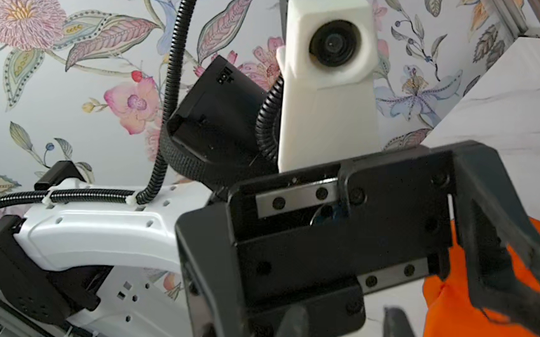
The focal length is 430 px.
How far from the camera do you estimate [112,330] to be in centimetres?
48.0

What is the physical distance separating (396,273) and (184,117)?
0.145 meters

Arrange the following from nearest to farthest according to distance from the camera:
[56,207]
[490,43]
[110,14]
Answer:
[56,207] → [110,14] → [490,43]

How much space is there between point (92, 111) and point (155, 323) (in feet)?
1.387

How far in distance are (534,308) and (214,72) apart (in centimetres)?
20.7

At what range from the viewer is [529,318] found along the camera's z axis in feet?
0.504

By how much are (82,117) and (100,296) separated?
411 millimetres

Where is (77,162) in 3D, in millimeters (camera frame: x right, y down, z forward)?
(-320, -18, 807)

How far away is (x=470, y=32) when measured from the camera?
0.858 m

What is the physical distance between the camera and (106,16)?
73.8 centimetres

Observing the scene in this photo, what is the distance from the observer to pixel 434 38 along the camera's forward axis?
0.850 metres

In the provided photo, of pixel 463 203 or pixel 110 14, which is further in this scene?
pixel 110 14

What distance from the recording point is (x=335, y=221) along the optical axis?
0.188 m

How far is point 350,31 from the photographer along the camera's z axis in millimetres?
160

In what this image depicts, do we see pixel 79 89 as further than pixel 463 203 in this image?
Yes

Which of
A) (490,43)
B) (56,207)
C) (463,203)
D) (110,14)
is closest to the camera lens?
(463,203)

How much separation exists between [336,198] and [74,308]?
0.342 m

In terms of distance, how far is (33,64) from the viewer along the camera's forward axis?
744 mm

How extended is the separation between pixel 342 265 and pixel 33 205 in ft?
1.098

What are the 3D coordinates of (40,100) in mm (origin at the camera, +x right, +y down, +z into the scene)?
(-365, -112, 763)

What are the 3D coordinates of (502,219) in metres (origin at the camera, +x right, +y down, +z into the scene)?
(0.088, 0.018, 0.153)

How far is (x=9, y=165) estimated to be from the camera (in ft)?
2.586

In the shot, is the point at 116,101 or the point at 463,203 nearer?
the point at 463,203
